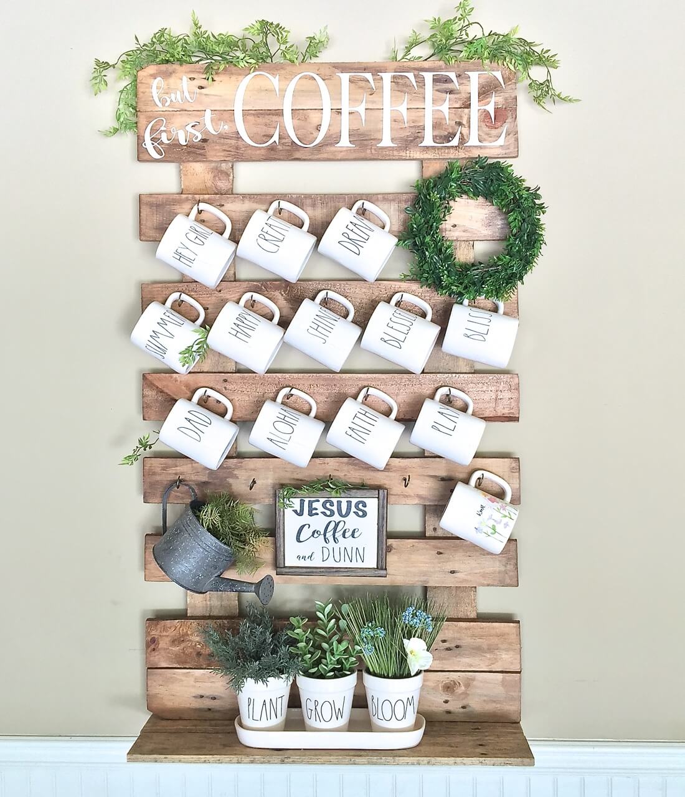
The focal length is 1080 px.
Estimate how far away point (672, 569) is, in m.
1.848
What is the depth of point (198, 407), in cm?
177.8
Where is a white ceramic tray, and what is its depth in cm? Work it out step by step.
Location: (331, 737)
Edges: (238, 736), (422, 734)
Span in the image = sqrt((422 - 238)**2 + (736 - 734)**2) = 184 px
Physical span ~ 29.4 cm
Depth = focal length * physical span / span in the image = 1080 * 29.4 / 184 = 172.6 cm
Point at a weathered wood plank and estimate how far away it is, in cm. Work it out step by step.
Location: (400, 566)
Edges: (145, 566), (515, 566)
Span in the image = 515 - 145 = 370 px
Physical span ~ 62.0 cm
Depth = focal length * physical span / span in the image = 1080 * 62.0 / 370 = 181.0 cm
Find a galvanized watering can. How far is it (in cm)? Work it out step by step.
Location: (200, 555)
Edges: (162, 518), (266, 604)
Span in the image = sqrt((266 - 162)**2 + (604 - 518)**2) = 135 px
Physical span ~ 21.5 cm
Depth = focal length * physical span / span in the image = 1080 * 21.5 / 135 = 172.0 cm
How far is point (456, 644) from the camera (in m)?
1.824
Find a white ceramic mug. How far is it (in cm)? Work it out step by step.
Location: (480, 513)
Edges: (459, 481), (502, 548)
Span in the image = sqrt((502 - 459)**2 + (548 - 481)**2) = 80 px
Physical span ~ 12.7 cm
Depth = focal length * physical span / span in the image = 1080 * 12.7 / 80 = 171.4 cm
